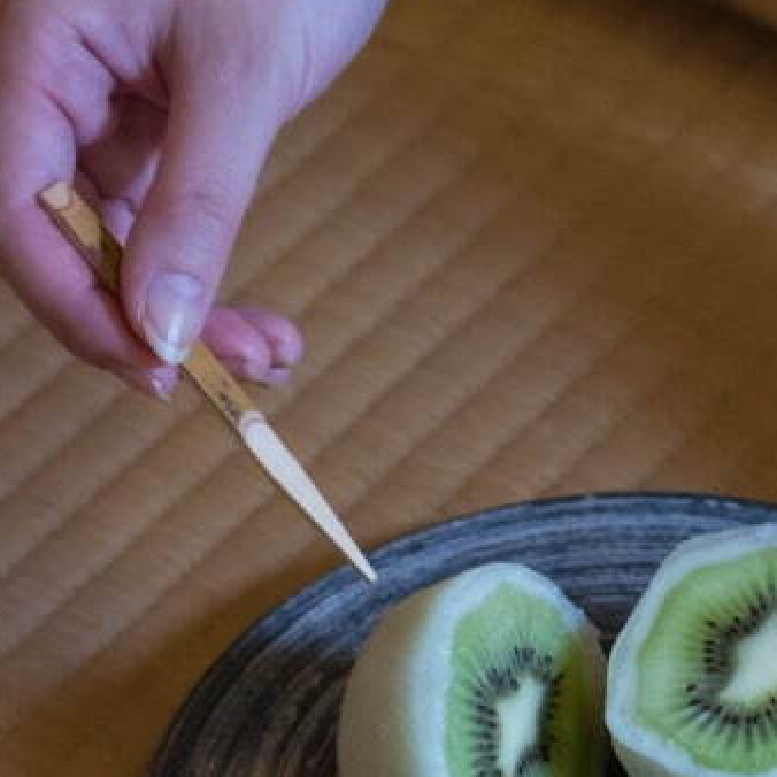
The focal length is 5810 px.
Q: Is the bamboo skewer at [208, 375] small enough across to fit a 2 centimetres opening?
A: Yes.
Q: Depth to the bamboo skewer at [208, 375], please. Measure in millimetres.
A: Somewhere near 1304 millimetres.
